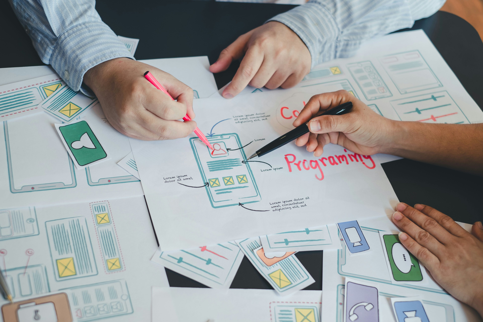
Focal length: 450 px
Prompt: What's the physical length of the paper wireframe sketch at <253, 176>?
(1) 157 millimeters
(2) 86 millimeters
(3) 287 millimeters
(4) 523 millimeters
Response: 3

Prompt: I'm curious how wide the black ballpoint pen at <299, 132> is.
Response: 12 millimeters

Prompt: how long is the black ballpoint pen at <299, 132> actually, not in the image
(1) 97 millimeters
(2) 217 millimeters
(3) 325 millimeters
(4) 145 millimeters
Response: 4

